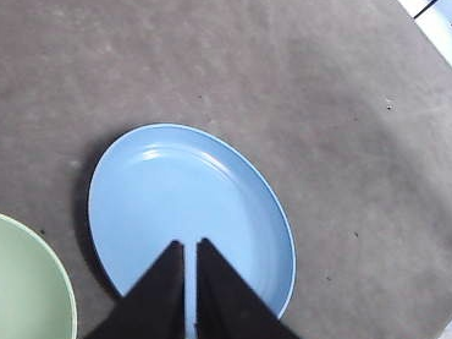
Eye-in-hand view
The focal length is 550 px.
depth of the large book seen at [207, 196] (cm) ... not in frame
